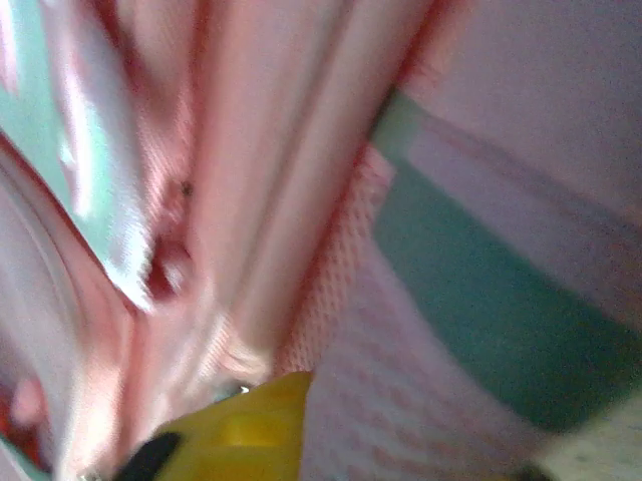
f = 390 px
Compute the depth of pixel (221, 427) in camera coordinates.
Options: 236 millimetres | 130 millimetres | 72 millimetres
72 millimetres

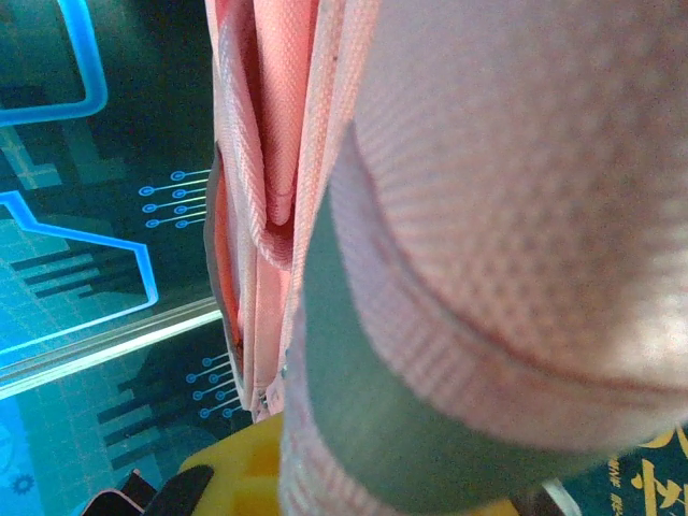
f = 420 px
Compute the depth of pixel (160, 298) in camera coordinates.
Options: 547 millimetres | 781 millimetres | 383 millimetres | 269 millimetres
781 millimetres

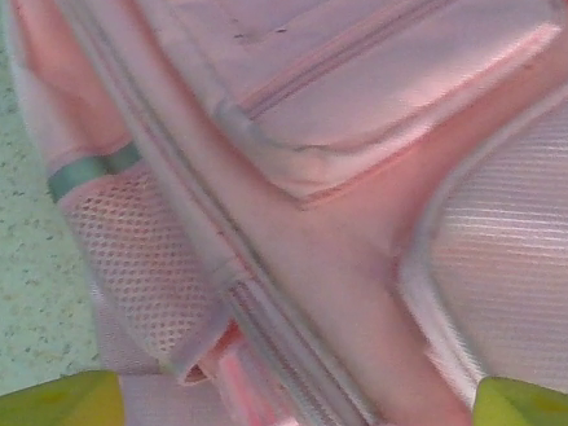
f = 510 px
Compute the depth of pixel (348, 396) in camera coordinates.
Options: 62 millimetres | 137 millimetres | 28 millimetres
137 millimetres

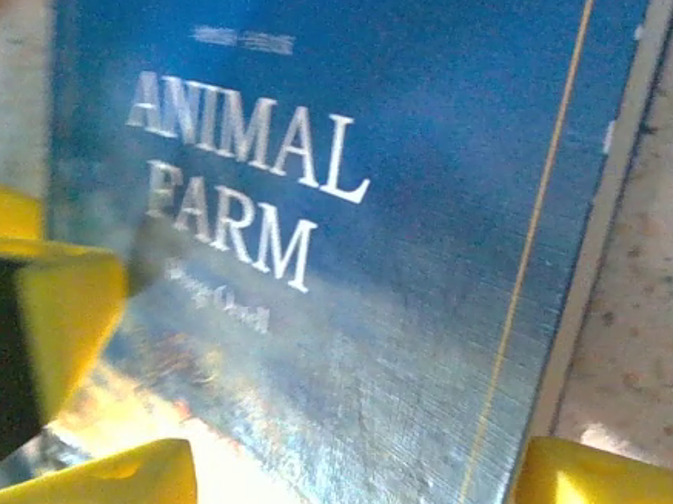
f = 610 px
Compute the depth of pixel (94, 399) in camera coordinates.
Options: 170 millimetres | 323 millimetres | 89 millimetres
170 millimetres

